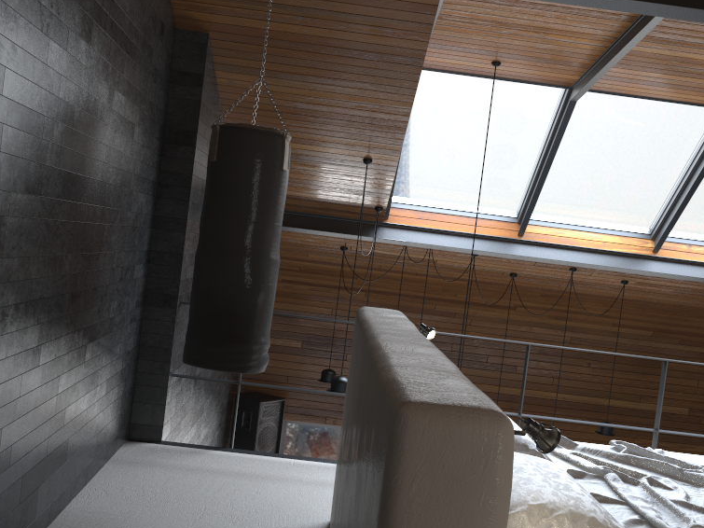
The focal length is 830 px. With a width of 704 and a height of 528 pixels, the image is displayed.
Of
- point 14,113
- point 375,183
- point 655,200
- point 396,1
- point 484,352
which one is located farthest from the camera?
point 484,352

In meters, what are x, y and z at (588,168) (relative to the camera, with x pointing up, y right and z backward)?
(0.86, 2.12, -7.38)

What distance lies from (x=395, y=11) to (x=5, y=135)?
2.82 metres

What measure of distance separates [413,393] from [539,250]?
635 centimetres

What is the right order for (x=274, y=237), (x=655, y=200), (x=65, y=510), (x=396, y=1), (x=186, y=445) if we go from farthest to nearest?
(x=655, y=200) → (x=186, y=445) → (x=396, y=1) → (x=274, y=237) → (x=65, y=510)

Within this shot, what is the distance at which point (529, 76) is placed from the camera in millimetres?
6458

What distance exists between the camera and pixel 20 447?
3169 mm

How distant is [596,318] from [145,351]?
20.0 feet

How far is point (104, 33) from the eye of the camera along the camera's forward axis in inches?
144

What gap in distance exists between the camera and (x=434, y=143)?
7.30 m

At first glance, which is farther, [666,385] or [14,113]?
[666,385]

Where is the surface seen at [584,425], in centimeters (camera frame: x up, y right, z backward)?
(-198, 284, -1008)

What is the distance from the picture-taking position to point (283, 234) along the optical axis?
27.3 ft

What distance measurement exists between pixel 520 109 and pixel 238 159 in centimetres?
348

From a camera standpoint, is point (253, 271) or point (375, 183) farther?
point (375, 183)

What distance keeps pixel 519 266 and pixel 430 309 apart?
5.48 ft

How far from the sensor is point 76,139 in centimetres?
342

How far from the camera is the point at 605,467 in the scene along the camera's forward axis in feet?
10.5

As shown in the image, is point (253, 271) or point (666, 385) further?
point (666, 385)

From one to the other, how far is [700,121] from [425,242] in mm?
2588

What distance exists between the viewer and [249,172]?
4193mm

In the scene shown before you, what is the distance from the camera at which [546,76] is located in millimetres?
6431

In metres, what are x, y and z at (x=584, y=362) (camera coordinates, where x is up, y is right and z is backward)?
(-1.20, 2.84, -10.06)
